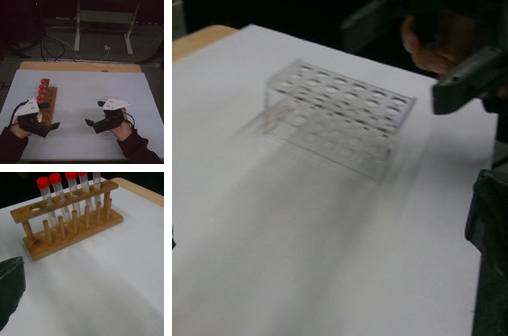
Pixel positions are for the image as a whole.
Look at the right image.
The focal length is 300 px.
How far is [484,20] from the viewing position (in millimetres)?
204

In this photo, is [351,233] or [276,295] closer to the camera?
[276,295]

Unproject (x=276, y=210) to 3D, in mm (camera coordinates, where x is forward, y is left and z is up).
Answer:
(296, 64, -42)

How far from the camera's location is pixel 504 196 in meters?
0.082

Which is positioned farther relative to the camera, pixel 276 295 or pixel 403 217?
pixel 403 217

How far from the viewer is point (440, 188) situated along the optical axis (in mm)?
366

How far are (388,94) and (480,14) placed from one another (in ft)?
0.524

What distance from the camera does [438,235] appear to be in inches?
12.38

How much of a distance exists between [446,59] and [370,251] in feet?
0.570

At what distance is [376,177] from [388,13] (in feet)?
0.571

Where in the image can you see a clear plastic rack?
[339,116]

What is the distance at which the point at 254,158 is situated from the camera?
344 mm

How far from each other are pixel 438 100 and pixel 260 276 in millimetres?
186

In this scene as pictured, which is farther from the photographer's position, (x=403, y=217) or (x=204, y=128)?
(x=204, y=128)

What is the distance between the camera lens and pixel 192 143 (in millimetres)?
341

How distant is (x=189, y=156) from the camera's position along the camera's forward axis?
32.5 centimetres

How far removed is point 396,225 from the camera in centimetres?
31.3

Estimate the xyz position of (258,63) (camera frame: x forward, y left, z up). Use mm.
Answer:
(513, 142, 182)
